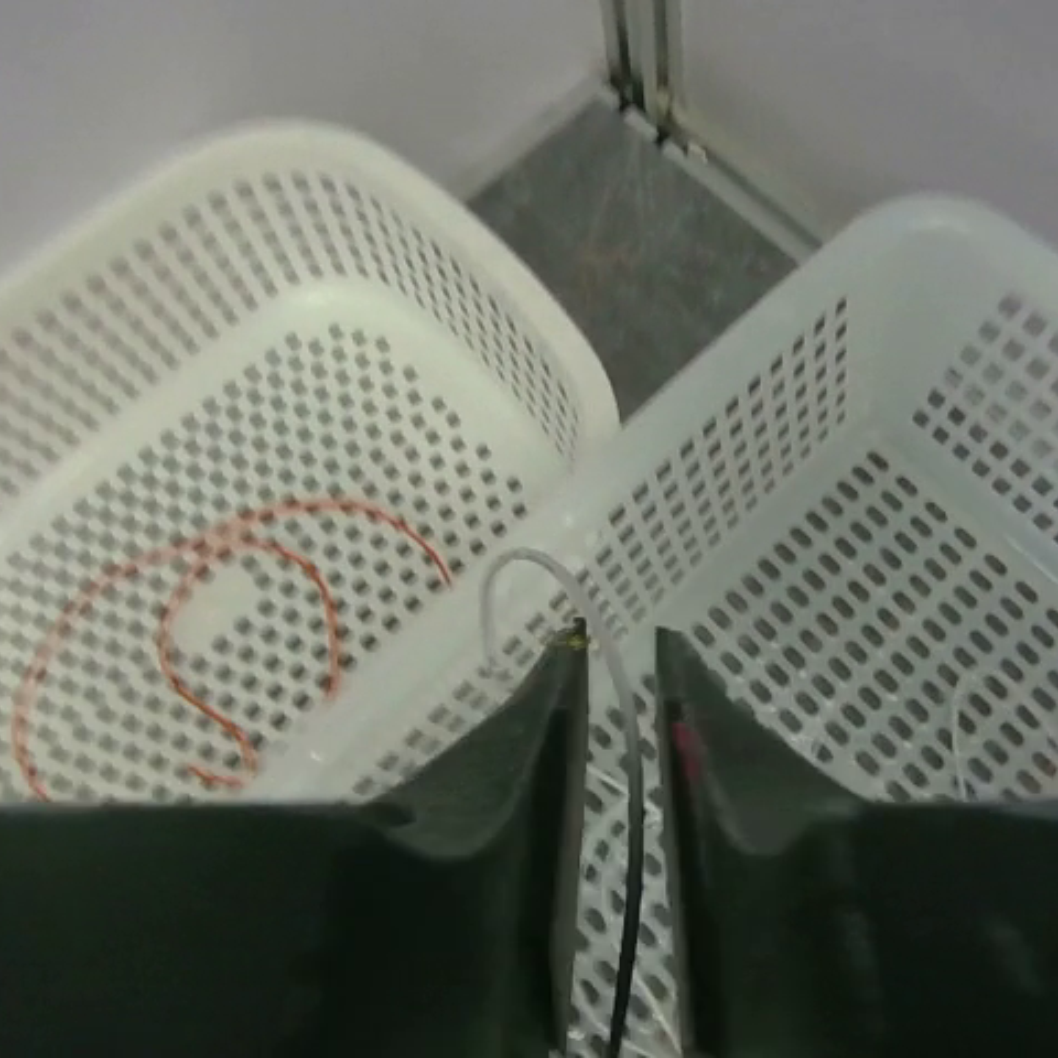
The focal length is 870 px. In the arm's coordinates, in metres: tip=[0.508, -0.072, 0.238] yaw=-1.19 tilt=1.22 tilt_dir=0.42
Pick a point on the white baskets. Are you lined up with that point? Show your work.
White baskets: at (594, 474)
Spot straight below the gripper: (677, 761)
Offset right in the image ≈ -0.018 m
Offset up in the image ≈ 0.076 m
Image right, in the arm's axes = (cos(yaw), sin(yaw)) = (cos(-1.19), sin(-1.19)) = (0.372, -0.928)
Image up, in the arm's axes = (-sin(yaw), cos(yaw)) = (0.928, 0.372)
Move = offset right × image right + offset up × image up = -0.018 × (0.372, -0.928) + 0.076 × (0.928, 0.372) = (0.064, 0.045) m
Target = tip + move = (0.508, -0.072) + (0.064, 0.045) = (0.572, -0.027) m
Distance to move = √(0.064² + 0.045²) = 0.078 m
Lined up (within 0.02 m)? 0.078 ≥ 0.02, so no
